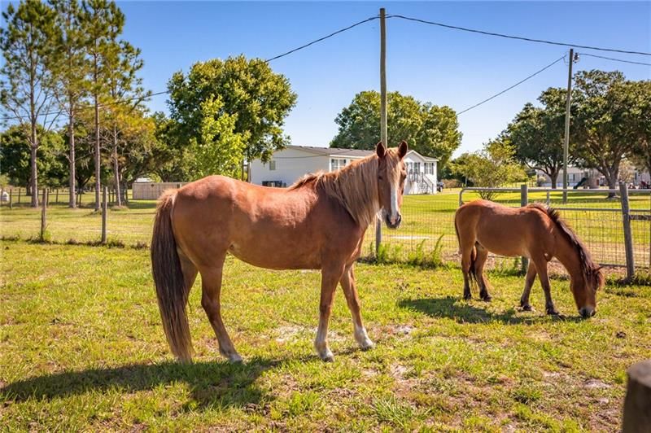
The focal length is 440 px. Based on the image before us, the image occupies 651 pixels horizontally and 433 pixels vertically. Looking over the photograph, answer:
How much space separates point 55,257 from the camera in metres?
10.0

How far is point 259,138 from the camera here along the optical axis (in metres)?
34.8

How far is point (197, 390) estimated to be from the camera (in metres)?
3.63

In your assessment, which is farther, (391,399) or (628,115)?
(628,115)

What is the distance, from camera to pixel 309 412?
329cm

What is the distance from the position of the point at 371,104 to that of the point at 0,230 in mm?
54675

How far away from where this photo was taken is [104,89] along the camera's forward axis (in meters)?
26.5

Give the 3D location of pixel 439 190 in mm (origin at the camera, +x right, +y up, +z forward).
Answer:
(15253, 3420, 58562)

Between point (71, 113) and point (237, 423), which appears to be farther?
point (71, 113)

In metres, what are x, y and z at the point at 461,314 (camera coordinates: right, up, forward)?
(1.80, -1.29, 5.80)

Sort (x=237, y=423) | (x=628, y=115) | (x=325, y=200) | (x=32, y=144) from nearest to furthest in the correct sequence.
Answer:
(x=237, y=423) → (x=325, y=200) → (x=32, y=144) → (x=628, y=115)

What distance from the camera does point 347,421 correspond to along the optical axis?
314 centimetres

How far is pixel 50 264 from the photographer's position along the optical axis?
9203mm

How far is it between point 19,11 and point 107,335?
82.9 feet

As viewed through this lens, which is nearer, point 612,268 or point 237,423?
point 237,423

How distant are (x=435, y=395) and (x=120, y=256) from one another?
8.76 metres

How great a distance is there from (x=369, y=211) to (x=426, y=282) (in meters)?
3.64

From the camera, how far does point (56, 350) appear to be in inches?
177

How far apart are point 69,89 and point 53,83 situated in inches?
41.3

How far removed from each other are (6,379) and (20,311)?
241 centimetres

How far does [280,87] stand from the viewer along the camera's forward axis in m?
35.8

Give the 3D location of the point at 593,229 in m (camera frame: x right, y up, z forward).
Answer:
(9.01, -0.45, 14.75)

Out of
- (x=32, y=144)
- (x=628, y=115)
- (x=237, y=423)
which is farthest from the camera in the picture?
(x=628, y=115)
